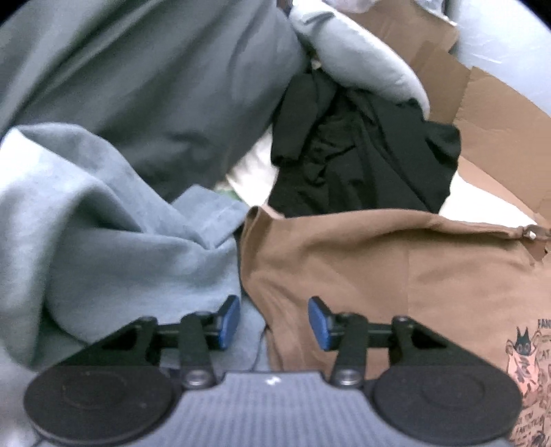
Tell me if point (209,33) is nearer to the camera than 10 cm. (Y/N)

N

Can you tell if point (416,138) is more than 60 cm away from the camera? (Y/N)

N

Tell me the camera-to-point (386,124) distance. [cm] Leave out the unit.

27

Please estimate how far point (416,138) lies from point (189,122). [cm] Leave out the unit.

27

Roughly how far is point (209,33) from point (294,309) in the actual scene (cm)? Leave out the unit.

30

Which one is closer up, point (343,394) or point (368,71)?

point (343,394)

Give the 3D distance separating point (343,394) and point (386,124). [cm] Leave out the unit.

31

